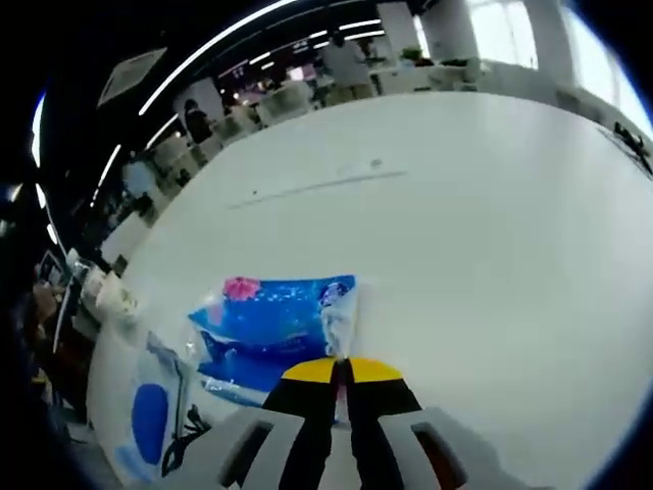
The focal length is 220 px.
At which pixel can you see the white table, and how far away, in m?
[491, 235], 0.155 m

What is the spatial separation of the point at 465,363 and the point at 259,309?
0.490ft

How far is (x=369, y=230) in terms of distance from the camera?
202 millimetres

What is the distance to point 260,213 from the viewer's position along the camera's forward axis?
28.6 centimetres

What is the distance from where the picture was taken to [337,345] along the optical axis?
0.365ft

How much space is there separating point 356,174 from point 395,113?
300 millimetres

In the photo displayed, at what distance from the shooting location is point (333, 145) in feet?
1.232

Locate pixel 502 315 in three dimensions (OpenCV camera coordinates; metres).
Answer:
(0.114, 0.042, 0.113)

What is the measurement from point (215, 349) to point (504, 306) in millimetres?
220

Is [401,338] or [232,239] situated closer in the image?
[401,338]

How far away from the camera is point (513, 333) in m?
0.102

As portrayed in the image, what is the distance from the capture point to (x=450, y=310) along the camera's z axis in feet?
0.428

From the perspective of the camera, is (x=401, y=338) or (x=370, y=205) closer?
(x=401, y=338)

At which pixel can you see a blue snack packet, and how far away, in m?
[270,325], 0.137 m

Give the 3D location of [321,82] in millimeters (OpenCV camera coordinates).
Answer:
(-196, -2326, 2211)

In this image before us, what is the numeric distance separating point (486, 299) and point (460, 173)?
0.168m

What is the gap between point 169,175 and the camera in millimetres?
3033

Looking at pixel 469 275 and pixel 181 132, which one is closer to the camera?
pixel 469 275

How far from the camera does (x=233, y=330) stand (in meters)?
0.142
